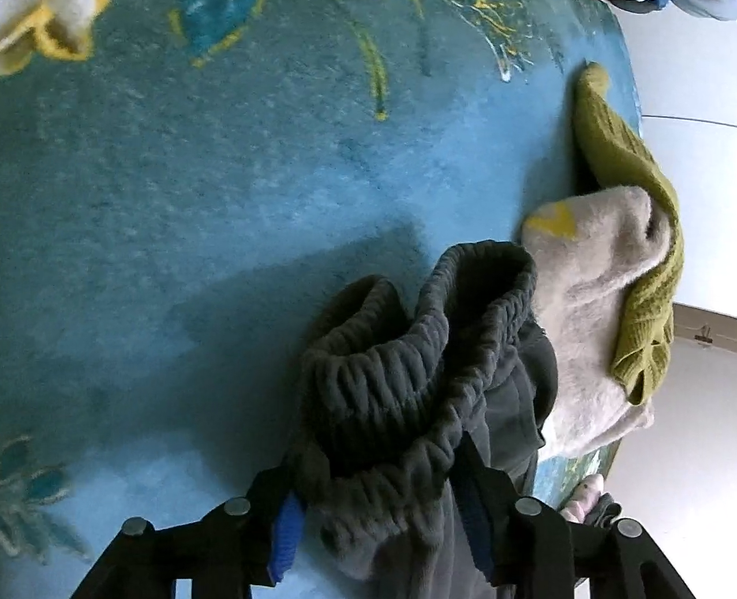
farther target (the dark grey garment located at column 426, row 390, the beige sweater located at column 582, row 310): The beige sweater
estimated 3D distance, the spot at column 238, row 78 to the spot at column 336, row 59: 47 mm
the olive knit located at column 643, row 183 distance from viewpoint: 245 mm
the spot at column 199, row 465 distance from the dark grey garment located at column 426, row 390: 89 mm
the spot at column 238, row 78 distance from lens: 105 mm
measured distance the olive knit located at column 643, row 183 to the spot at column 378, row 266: 281 mm
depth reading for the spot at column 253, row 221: 120 mm
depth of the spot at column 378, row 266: 160 mm
